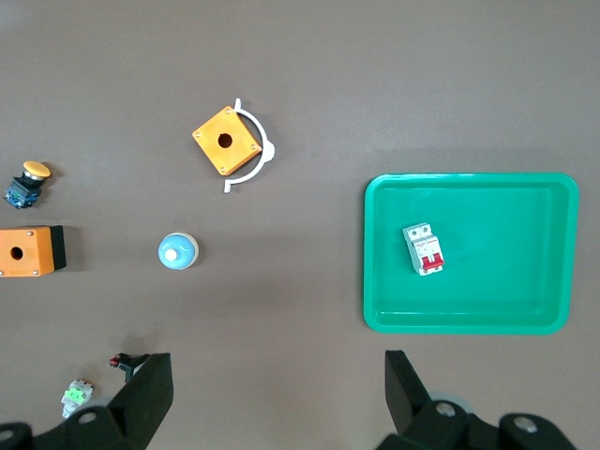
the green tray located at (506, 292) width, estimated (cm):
33.0
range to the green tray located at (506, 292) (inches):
23.9
